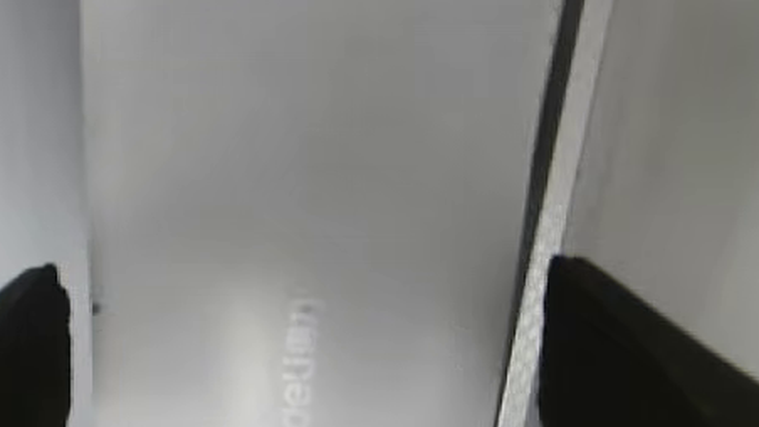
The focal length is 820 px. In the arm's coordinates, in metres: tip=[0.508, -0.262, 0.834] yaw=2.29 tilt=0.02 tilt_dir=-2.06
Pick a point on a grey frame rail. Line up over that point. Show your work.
Grey frame rail: at (573, 118)
Spot straight below the gripper: (302, 307)
Error right in the picture ≈ 0.051 m
Error up in the picture ≈ 0.015 m
Picture right, in the arm's axes = (cos(yaw), sin(yaw)) = (cos(2.29), sin(2.29)) = (-0.659, 0.752)
Picture up, in the arm's axes = (-sin(yaw), cos(yaw)) = (-0.752, -0.659)
Move = error right × picture right + error up × picture up = 0.051 × (-0.659, 0.752) + 0.015 × (-0.752, -0.659) = (-0.045, 0.028) m
New position = tip + move = (0.508, -0.262) + (-0.045, 0.028) = (0.463, -0.234) m
Distance to move = √((-0.045)² + 0.028²) = 0.053 m
Lined up to begin with (within 0.02 m)? 0.053 ≥ 0.02, so no
